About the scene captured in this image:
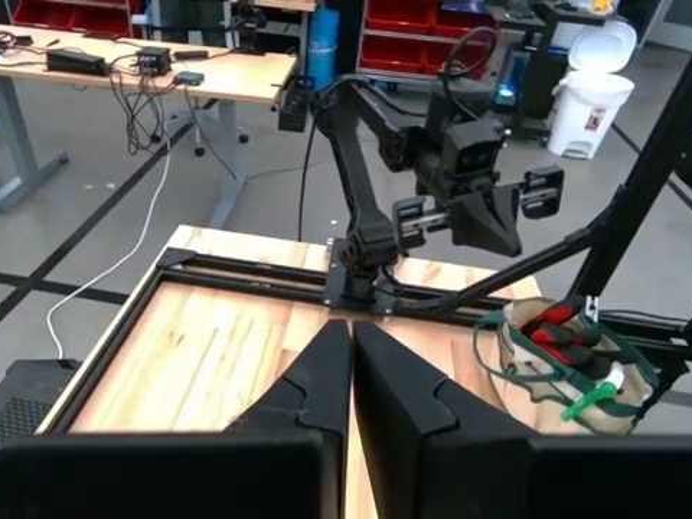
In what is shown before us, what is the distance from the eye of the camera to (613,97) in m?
3.51

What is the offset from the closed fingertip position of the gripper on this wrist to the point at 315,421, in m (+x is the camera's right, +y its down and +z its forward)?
(-0.005, 0.001, -0.049)

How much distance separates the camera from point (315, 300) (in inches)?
33.39

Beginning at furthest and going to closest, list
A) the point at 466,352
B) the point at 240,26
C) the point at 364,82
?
the point at 240,26
the point at 466,352
the point at 364,82

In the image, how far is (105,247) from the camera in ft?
7.46

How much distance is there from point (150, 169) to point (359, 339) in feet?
10.51

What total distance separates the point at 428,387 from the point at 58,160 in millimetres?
3428

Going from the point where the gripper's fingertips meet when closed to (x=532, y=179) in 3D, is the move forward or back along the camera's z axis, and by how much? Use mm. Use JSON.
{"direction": "forward", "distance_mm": 402}

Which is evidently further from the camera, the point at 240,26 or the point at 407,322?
the point at 240,26

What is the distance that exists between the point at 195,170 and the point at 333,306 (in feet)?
8.13

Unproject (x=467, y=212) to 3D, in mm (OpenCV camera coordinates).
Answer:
(122, -47, 485)

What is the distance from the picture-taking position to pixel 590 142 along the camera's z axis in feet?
12.18

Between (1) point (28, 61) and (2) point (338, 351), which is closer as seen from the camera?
(2) point (338, 351)

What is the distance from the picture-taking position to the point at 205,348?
73.3 centimetres

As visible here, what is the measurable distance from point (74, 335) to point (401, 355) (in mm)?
2050

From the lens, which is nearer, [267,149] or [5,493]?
[5,493]

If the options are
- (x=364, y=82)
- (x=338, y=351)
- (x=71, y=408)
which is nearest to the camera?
(x=338, y=351)

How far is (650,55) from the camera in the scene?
17.797 ft

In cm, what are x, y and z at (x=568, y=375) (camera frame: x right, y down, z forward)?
(27.4, 14.4, 59.7)

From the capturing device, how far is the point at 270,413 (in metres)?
0.06

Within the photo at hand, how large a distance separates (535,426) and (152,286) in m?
0.65

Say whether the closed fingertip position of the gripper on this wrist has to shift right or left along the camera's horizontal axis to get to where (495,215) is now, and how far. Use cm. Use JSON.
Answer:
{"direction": "right", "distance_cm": 14.7}

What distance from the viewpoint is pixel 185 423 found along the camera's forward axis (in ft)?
2.04

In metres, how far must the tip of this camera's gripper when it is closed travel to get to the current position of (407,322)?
0.75

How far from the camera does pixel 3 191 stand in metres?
2.45

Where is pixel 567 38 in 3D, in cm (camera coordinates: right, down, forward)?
(166.6, -167.7, 366.3)

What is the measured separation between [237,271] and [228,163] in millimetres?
2008
